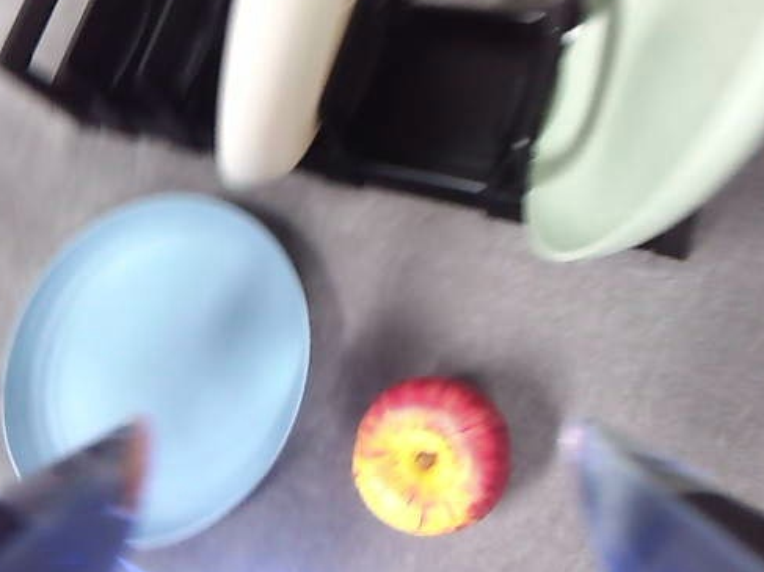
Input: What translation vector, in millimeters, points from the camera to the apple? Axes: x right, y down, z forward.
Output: [30, 68, 303]
